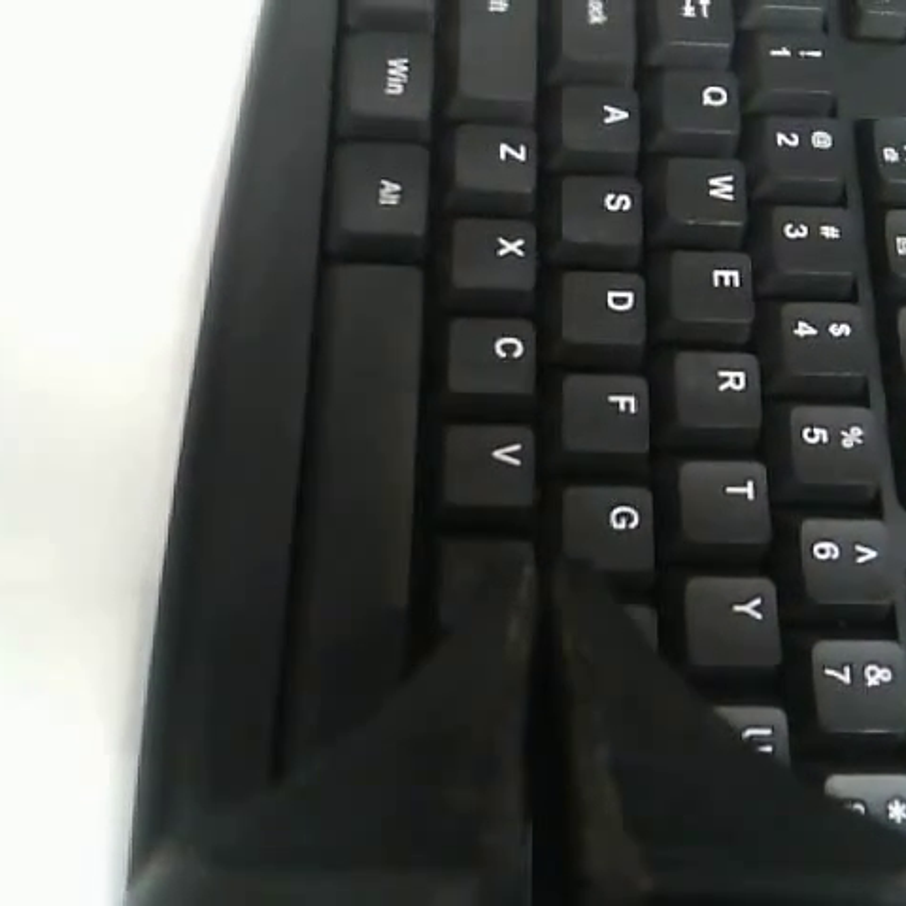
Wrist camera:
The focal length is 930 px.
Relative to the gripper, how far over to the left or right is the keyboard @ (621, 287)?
Right: 1.5 cm
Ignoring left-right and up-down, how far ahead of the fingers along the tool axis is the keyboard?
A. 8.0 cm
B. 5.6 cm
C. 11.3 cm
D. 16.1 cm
B
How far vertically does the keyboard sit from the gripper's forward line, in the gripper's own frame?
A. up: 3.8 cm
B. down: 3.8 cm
A
